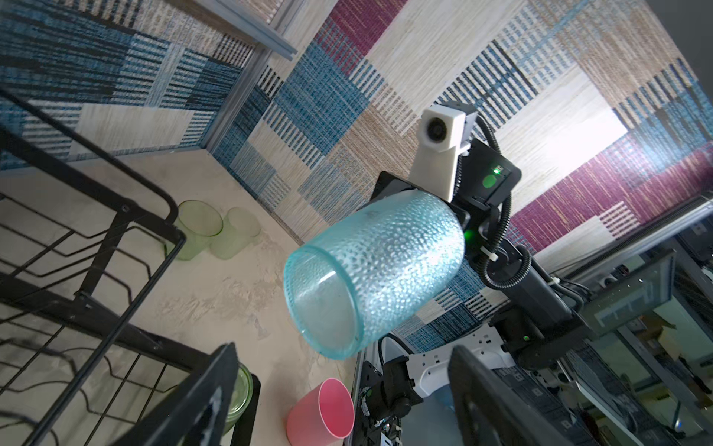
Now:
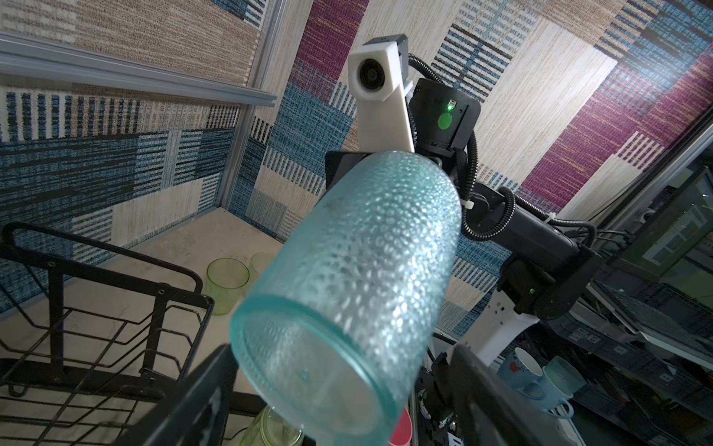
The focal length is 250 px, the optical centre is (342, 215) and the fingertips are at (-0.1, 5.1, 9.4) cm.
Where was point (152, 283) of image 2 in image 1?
[116, 195]
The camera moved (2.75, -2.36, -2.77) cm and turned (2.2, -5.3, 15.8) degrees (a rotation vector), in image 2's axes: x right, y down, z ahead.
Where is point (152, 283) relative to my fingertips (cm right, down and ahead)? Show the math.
In image 1: (116, 195)
Lens distortion: small, but non-square pixels can throw off triangulation
Estimated depth ≈ 26.2 cm
Right of the camera ≈ -19.9 cm
Down from the camera ≈ 6.7 cm
From the fingertips = (right, down, depth) - fingertips = (-19.9, 6.7, 26.2) - (-0.1, 5.1, 9.4) = (-19.8, 1.6, 16.8) cm
Between the fingers? no
